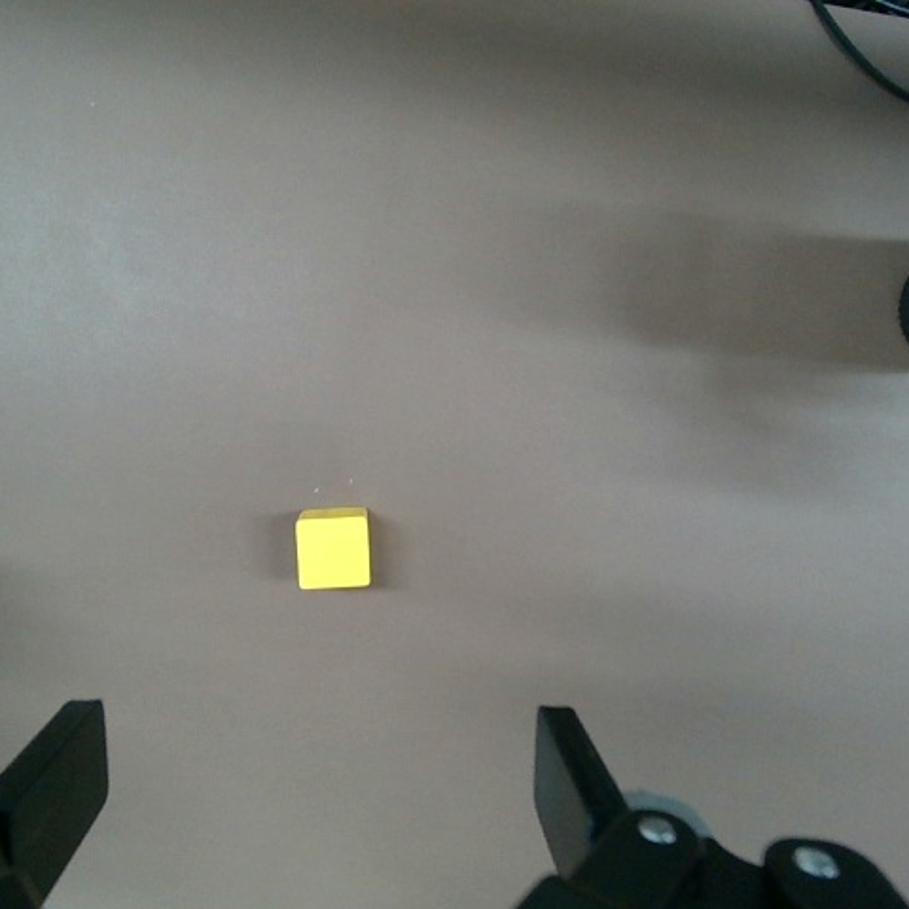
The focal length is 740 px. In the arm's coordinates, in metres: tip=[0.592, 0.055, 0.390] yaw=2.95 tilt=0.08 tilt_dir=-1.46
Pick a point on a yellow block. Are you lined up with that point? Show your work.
Yellow block: at (330, 534)
Spot straight below the gripper: (367, 521)
Error right in the image ≈ -0.026 m
Error up in the image ≈ -0.008 m
Image right, in the arm's axes = (cos(yaw), sin(yaw)) = (cos(2.95), sin(2.95)) = (-0.982, 0.190)
Image up, in the arm's axes = (-sin(yaw), cos(yaw)) = (-0.190, -0.982)
Move = error right × image right + error up × image up = -0.026 × (-0.982, 0.190) + (-0.008) × (-0.190, -0.982) = (0.027, 0.003) m
Target = tip + move = (0.592, 0.055) + (0.027, 0.003) = (0.619, 0.058) m
Length of the move = √(0.027² + 0.003²) = 0.027 m
Lined up (within 0.02 m)? 0.027 ≥ 0.02, so no
